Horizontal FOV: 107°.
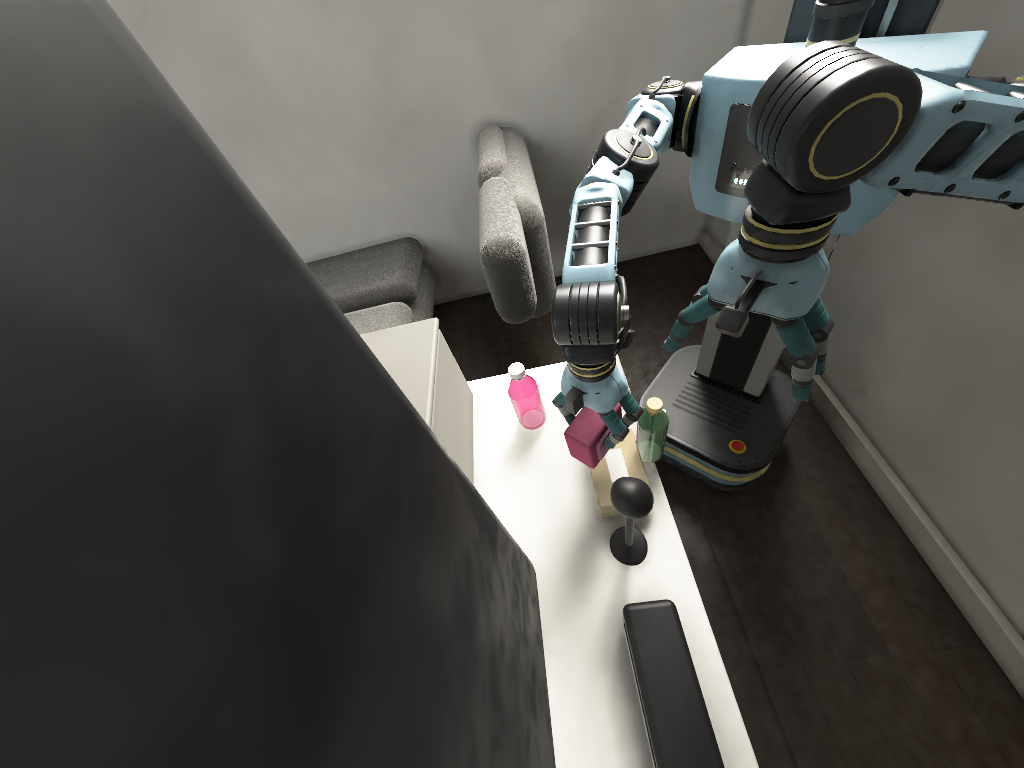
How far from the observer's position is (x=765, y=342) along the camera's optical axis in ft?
3.528

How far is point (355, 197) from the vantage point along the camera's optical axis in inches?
72.55

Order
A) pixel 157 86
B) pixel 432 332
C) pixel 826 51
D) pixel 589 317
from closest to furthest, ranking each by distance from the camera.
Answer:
pixel 157 86 < pixel 826 51 < pixel 589 317 < pixel 432 332

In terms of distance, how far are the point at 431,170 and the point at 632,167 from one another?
1.537 meters

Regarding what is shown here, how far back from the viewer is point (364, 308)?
70.88 inches

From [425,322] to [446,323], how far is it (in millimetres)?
1579

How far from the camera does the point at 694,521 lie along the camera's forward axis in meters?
1.296

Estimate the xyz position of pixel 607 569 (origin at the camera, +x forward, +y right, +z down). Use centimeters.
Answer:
(60.5, 15.3, 29.8)

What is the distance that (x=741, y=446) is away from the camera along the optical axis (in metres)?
1.160

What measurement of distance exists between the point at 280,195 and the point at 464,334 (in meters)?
1.100

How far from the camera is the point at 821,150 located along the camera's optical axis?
0.721 ft

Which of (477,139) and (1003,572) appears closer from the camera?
(1003,572)

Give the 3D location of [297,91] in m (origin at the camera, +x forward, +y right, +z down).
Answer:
(1.511, -0.860, -1.173)

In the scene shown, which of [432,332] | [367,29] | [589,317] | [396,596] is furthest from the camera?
[367,29]

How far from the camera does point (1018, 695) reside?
907 mm

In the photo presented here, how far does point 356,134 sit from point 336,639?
203.4cm

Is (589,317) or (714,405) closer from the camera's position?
(589,317)

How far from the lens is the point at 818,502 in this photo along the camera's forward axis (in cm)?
124.7

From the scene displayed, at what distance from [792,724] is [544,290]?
4.749ft

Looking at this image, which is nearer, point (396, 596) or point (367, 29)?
point (396, 596)

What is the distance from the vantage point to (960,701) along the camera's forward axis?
0.921 meters

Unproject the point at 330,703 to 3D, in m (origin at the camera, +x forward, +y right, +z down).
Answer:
(0.075, -0.036, 0.064)

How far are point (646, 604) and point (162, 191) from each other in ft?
1.947
